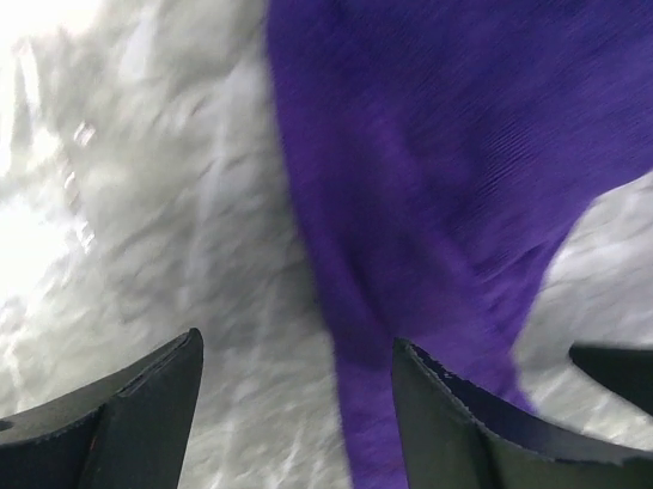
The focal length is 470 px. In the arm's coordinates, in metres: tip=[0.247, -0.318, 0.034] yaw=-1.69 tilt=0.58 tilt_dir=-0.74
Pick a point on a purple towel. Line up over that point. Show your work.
Purple towel: pixel (455, 130)
Spot straight below the gripper: (276, 316)
Offset right in the picture ~ 0.049 m
Offset up in the picture ~ 0.064 m
Picture right, in the arm's axes = (cos(yaw), sin(yaw)) = (cos(-1.69), sin(-1.69)) = (-0.119, -0.993)
Picture up, in the arm's axes = (-sin(yaw), cos(yaw)) = (0.993, -0.119)
Move = offset right * picture right + offset up * picture up = 0.049 * (-0.119, -0.993) + 0.064 * (0.993, -0.119) = (0.058, -0.056) m
New position = tip + move = (0.247, -0.318) + (0.058, -0.056) = (0.305, -0.374) m
Length of the move = sqrt(0.058**2 + (-0.056)**2) = 0.081 m
Lined up to begin with (within 0.02 m)? 0.081 >= 0.02, so no
